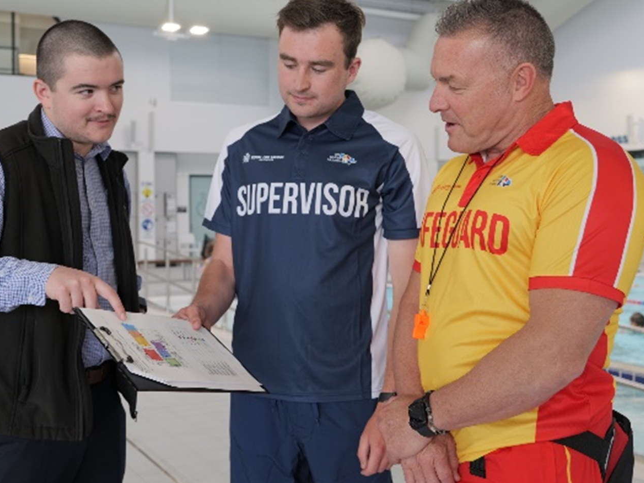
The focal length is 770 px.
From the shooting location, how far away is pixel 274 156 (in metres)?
2.12

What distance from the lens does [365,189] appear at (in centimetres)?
205

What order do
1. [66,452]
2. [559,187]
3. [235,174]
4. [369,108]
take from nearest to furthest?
[559,187], [66,452], [235,174], [369,108]

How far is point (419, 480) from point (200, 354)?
21.5 inches

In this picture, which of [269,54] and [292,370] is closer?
[292,370]

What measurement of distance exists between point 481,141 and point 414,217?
518 mm

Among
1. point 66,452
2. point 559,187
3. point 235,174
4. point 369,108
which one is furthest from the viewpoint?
point 369,108

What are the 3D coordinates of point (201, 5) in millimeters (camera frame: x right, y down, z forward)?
(-2335, -4553, 14727)

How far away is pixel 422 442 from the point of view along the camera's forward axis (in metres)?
1.52

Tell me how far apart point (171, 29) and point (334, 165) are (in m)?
12.2

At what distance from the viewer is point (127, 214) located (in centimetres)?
226

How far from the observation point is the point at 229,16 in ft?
49.5

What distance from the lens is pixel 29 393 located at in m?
1.75

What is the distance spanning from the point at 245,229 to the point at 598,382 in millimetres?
1019

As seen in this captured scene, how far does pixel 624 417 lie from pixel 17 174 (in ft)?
4.80

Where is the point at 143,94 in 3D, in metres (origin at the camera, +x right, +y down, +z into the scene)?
(-4.10, -3.39, 17.52)

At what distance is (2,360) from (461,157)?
3.77ft

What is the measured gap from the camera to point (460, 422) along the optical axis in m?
1.44

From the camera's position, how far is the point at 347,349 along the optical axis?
6.82 feet

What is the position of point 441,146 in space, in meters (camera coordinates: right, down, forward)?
(3.01, -2.40, 19.54)

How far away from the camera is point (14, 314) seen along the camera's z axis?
174cm

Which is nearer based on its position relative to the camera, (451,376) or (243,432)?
(451,376)

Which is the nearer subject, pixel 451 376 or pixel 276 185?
pixel 451 376
